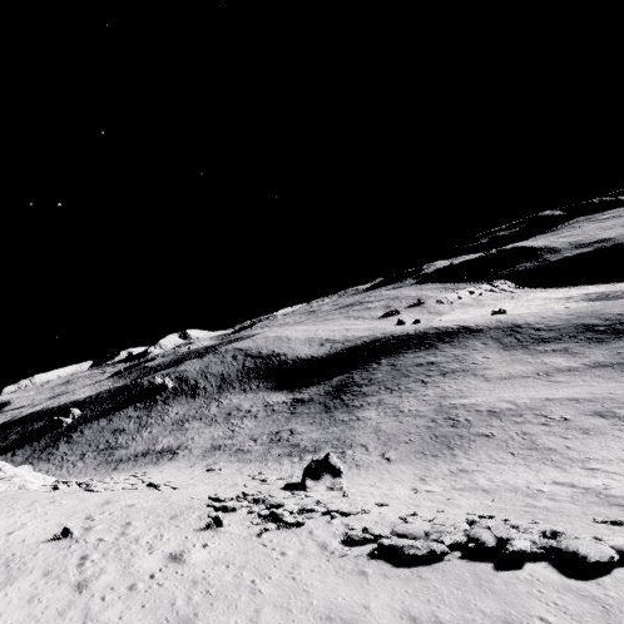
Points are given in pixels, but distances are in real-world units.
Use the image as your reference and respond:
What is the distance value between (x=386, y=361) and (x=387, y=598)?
63.6 m

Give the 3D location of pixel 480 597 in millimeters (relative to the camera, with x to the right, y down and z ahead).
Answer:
(4692, 7957, 12158)

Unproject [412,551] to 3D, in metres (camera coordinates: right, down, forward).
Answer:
(3.41, 8.16, 14.59)

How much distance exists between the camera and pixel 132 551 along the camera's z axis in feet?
55.1

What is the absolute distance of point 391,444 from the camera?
37.8 metres

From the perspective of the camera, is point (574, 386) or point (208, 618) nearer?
point (208, 618)

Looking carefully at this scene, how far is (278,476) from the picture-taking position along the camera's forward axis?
35667mm

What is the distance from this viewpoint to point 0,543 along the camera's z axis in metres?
18.3

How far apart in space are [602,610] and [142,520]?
18.8 metres

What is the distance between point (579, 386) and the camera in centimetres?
4269

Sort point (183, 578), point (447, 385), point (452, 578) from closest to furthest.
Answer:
point (452, 578)
point (183, 578)
point (447, 385)

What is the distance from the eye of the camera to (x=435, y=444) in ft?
115

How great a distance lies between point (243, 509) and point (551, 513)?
15027mm

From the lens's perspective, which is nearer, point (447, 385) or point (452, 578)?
point (452, 578)

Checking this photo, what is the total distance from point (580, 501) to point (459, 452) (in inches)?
459

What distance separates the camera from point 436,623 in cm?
1129

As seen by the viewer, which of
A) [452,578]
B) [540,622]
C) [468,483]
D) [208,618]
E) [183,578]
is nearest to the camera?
[540,622]

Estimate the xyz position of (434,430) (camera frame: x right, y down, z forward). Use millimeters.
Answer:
(11003, 10679, 37902)

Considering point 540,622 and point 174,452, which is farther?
point 174,452

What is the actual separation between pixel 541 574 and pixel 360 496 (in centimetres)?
1415

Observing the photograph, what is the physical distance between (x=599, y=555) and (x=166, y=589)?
13.6m

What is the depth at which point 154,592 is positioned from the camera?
44.9 ft

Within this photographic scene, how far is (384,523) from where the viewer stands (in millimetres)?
18739
